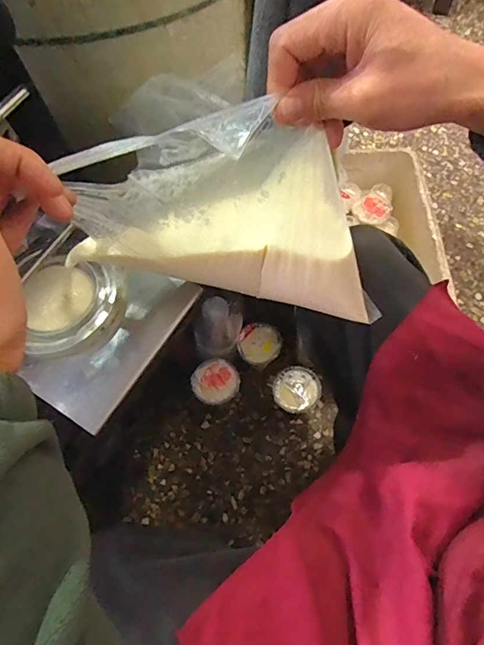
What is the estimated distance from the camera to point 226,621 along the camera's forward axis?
1.216 feet

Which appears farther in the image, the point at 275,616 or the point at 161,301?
the point at 161,301

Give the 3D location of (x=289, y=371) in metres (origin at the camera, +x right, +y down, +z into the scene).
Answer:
(0.094, 0.097, 0.872)

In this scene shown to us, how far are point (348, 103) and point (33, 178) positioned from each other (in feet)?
0.641

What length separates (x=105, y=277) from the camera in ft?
1.525

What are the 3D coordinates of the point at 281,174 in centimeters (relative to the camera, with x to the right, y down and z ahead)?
(3.1, -11.5, 33.9)

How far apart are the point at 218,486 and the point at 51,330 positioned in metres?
0.572

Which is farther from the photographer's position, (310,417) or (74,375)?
(310,417)

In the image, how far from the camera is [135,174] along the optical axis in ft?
1.103

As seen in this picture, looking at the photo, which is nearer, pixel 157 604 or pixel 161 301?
pixel 157 604

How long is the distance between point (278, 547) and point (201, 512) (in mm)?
503

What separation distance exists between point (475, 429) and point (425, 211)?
61.1 cm

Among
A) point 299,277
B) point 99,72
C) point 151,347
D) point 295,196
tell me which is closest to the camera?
point 295,196

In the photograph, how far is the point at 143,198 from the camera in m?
0.341

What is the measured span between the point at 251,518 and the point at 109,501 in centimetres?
28.0

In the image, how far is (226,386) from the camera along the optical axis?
85.7 centimetres

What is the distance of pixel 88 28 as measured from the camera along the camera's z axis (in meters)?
0.476

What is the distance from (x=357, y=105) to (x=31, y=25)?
39.7 centimetres

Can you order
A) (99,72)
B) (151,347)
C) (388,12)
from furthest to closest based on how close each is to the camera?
(99,72)
(151,347)
(388,12)

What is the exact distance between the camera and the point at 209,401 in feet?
2.786

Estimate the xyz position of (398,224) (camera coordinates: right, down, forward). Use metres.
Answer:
(0.353, -0.223, 0.992)

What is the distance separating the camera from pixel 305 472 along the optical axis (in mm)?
895

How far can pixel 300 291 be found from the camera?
415mm
